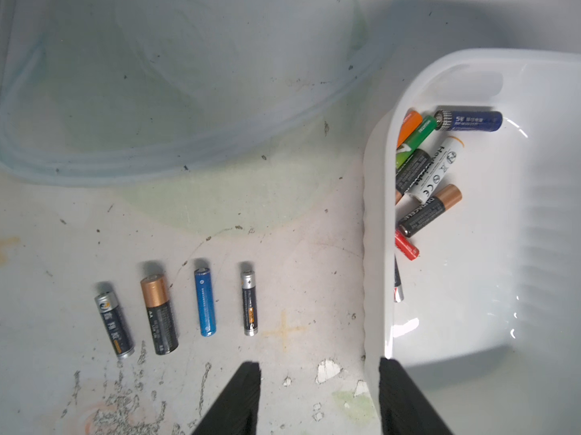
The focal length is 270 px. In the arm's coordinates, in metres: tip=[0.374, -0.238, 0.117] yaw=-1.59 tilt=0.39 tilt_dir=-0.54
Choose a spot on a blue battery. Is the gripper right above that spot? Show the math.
Blue battery: at (206, 306)
Where the gripper would land: (292, 260)
Gap right in the picture ≈ -0.059 m
Gap up in the picture ≈ -0.022 m
Picture right, in the arm's axes = (cos(yaw), sin(yaw)) = (cos(-1.59), sin(-1.59)) = (-0.019, -1.000)
Picture up, in the arm's axes = (-sin(yaw), cos(yaw)) = (1.000, -0.019)
Move = gap right × picture right + gap up × picture up = -0.059 × (-0.019, -1.000) + (-0.022) × (1.000, -0.019) = (-0.021, 0.059) m
Goal = tip + move = (0.374, -0.238) + (-0.021, 0.059) = (0.353, -0.179) m
Distance to move = √((-0.021)² + 0.059²) = 0.063 m
Lined up (within 0.02 m)? 0.063 ≥ 0.02, so no
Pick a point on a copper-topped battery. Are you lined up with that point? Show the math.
Copper-topped battery: at (152, 284)
Where the gripper would land: (292, 260)
Gap right in the picture ≈ -0.089 m
Gap up in the picture ≈ -0.005 m
Picture right, in the arm's axes = (cos(yaw), sin(yaw)) = (cos(-1.59), sin(-1.59)) = (-0.019, -1.000)
Picture up, in the arm's axes = (-sin(yaw), cos(yaw)) = (1.000, -0.019)
Move = gap right × picture right + gap up × picture up = -0.089 × (-0.019, -1.000) + (-0.005) × (1.000, -0.019) = (-0.003, 0.089) m
Goal = tip + move = (0.374, -0.238) + (-0.003, 0.089) = (0.371, -0.149) m
Distance to move = √((-0.003)² + 0.089²) = 0.089 m
Lined up (within 0.02 m)? 0.089 ≥ 0.02, so no
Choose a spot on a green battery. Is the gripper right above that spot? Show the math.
Green battery: at (427, 126)
Where the gripper would land: (292, 260)
Gap right in the picture ≈ 0.093 m
Gap up in the picture ≈ 0.090 m
Picture right, in the arm's axes = (cos(yaw), sin(yaw)) = (cos(-1.59), sin(-1.59)) = (-0.019, -1.000)
Picture up, in the arm's axes = (-sin(yaw), cos(yaw)) = (1.000, -0.019)
Move = gap right × picture right + gap up × picture up = 0.093 × (-0.019, -1.000) + 0.090 × (1.000, -0.019) = (0.088, -0.095) m
Goal = tip + move = (0.374, -0.238) + (0.088, -0.095) = (0.462, -0.333) m
Distance to move = √(0.088² + (-0.095)²) = 0.129 m
Lined up (within 0.02 m)? 0.129 ≥ 0.02, so no
